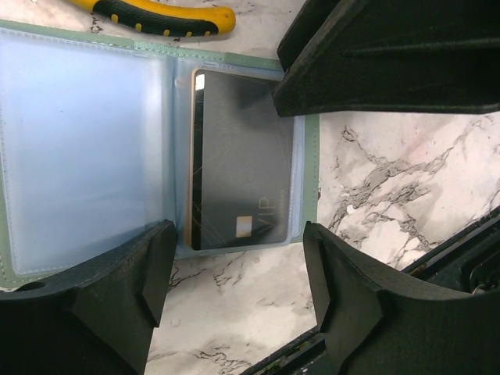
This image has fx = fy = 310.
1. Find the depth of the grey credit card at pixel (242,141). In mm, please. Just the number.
149
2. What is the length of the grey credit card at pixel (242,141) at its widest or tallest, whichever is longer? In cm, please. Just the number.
8.4
